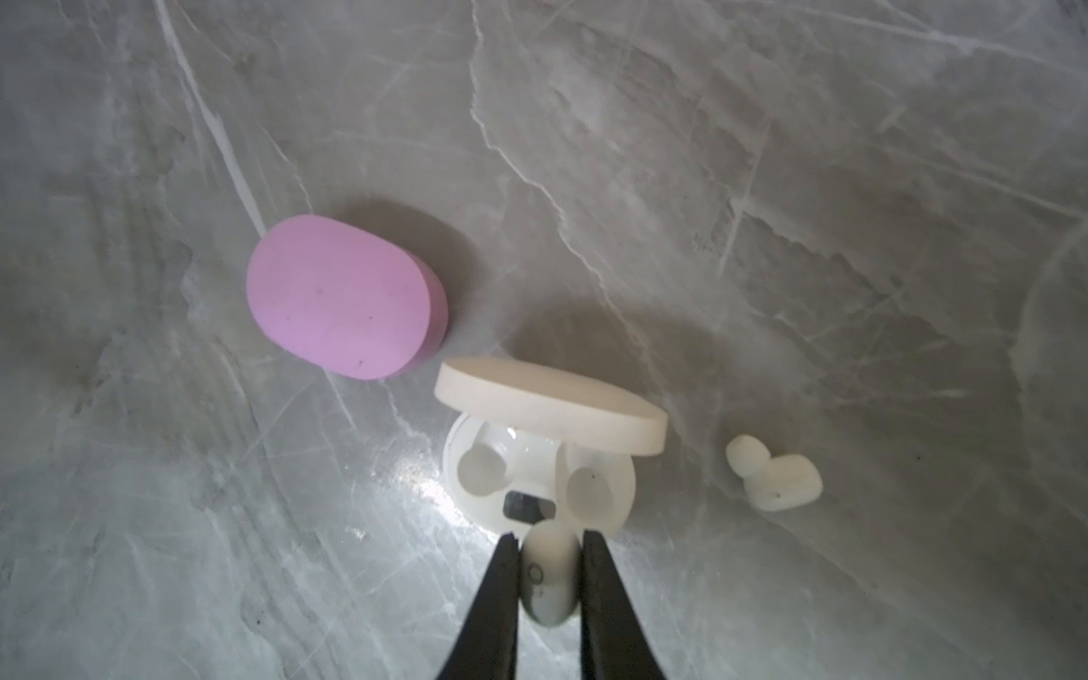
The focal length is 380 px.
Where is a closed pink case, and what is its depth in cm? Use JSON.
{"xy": [344, 304], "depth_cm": 11.2}
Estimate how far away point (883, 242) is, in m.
0.125
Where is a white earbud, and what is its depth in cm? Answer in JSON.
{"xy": [550, 582], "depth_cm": 8.0}
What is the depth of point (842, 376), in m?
0.126
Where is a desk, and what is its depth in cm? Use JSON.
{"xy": [825, 176], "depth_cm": 12.6}
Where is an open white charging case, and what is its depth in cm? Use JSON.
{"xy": [594, 489], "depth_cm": 11.5}
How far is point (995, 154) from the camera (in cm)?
12.2
